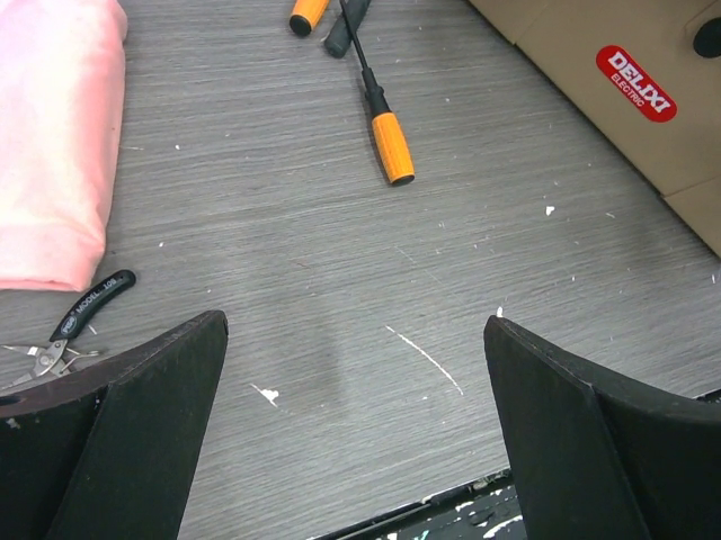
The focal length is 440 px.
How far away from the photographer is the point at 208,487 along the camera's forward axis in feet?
0.92

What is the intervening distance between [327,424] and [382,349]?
0.07m

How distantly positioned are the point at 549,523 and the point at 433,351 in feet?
0.77

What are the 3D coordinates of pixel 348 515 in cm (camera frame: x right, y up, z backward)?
(-0.8, -16.7, -29.9)

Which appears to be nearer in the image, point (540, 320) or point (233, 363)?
point (233, 363)

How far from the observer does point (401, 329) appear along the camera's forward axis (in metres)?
0.33

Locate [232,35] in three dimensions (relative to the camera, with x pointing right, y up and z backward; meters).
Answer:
(-0.100, 0.184, -0.341)

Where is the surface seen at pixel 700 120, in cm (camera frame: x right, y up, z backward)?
(25.7, 11.4, -33.0)

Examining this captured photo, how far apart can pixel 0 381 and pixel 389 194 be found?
0.934ft

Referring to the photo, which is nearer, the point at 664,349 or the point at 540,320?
the point at 540,320

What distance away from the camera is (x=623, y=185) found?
409 millimetres

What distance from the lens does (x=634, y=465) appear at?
0.07 metres

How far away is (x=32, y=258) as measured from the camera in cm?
24.7

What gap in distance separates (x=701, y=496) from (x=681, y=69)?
36.0 cm

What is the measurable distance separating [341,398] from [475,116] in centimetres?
26.2

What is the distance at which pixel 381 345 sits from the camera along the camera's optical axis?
0.33 m

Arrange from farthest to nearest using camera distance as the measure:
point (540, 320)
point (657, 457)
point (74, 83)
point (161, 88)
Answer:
point (540, 320) → point (161, 88) → point (74, 83) → point (657, 457)

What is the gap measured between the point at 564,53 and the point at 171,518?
41.8cm

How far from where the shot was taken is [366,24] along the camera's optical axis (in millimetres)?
372

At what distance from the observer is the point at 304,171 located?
13.19 inches

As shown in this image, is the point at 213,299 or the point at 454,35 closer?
the point at 213,299

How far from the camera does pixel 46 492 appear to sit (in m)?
0.07

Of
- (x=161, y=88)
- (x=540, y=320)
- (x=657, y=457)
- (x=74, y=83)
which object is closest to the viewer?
(x=657, y=457)
